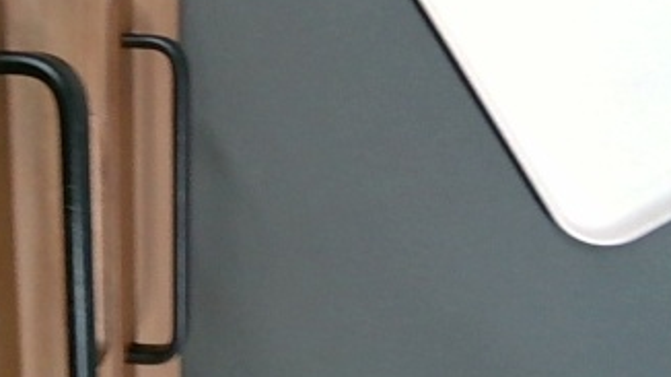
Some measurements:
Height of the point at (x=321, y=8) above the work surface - 0 inches
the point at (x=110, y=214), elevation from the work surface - 6 inches
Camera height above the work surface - 20 inches
